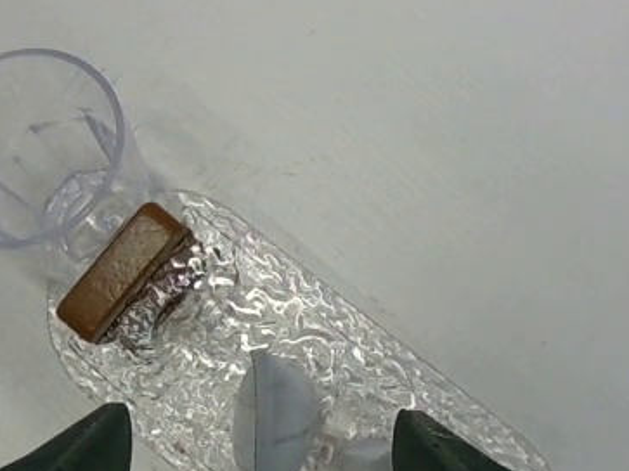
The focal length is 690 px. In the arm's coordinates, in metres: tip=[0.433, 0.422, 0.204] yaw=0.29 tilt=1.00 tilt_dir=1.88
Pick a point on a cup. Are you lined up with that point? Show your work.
Cup: at (30, 163)
Going straight down, the gripper lands at: (276, 428)
Offset right in the picture ≈ -0.115 m
Offset up in the picture ≈ 0.124 m
Picture right, in the arm's axes = (cos(yaw), sin(yaw)) = (cos(0.29), sin(0.29)) = (0.958, 0.286)
Picture up, in the arm's axes = (-sin(yaw), cos(yaw)) = (-0.286, 0.958)
Move = offset right × picture right + offset up × picture up = -0.115 × (0.958, 0.286) + 0.124 × (-0.286, 0.958) = (-0.146, 0.086) m
Target = tip + move = (0.433, 0.422) + (-0.146, 0.086) = (0.287, 0.508) m
Distance to move = √((-0.146)² + 0.086²) = 0.169 m
Lined up (within 0.02 m)? 0.169 ≥ 0.02, so no
